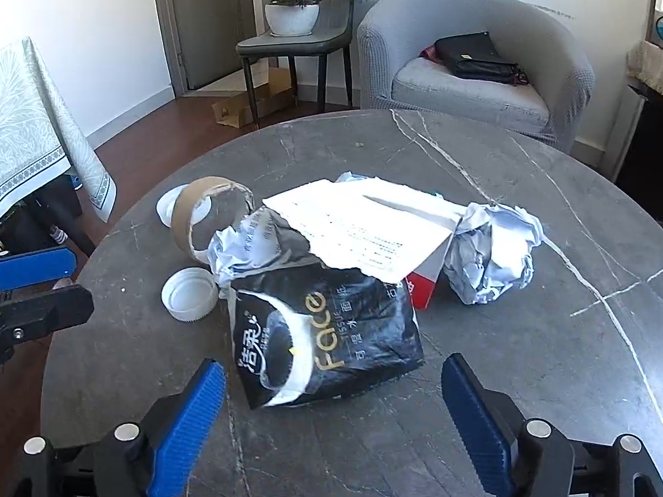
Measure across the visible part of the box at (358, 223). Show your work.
Real size: about 8.1 cm
Endpoints: (283, 192), (444, 259)
Size in the image = sqrt((444 - 283)^2 + (259 - 192)^2) = 174 px
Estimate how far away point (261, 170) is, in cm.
27.3
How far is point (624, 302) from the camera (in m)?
0.165
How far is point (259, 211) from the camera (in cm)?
17.0
